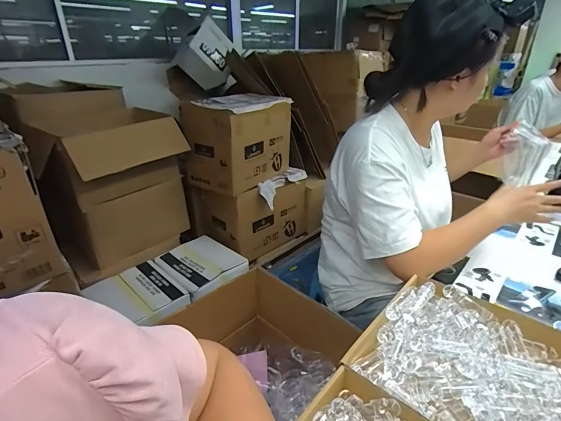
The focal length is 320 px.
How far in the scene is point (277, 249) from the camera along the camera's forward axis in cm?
206.0

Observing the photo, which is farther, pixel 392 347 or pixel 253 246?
pixel 253 246

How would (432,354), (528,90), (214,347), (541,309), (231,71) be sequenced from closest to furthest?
(214,347), (432,354), (541,309), (528,90), (231,71)

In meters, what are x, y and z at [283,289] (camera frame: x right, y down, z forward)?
(0.008, 0.253, 1.035)

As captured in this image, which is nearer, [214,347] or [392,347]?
[214,347]

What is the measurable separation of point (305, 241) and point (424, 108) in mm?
1584

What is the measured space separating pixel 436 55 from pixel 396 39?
96 millimetres

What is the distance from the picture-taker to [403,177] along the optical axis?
68.8 cm

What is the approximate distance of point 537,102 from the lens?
187.1 cm

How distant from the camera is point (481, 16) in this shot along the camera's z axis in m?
0.615

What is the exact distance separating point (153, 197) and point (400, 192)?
4.523 ft

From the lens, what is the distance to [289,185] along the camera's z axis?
6.431 feet

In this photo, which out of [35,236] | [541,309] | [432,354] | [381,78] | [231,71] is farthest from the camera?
[231,71]

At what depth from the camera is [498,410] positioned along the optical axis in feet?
1.279

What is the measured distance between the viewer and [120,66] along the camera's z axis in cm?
234.1

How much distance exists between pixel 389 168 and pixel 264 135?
1.190 metres

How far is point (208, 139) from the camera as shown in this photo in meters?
1.637

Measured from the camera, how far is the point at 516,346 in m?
0.501

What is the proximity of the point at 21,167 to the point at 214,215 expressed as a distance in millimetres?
980

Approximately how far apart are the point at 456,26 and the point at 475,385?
0.615 meters

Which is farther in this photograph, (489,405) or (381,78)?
(381,78)

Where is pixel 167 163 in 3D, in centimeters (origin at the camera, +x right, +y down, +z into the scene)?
(-60.3, -24.9, 173.9)

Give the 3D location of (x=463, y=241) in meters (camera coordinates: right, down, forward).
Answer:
(0.387, 0.066, 0.685)
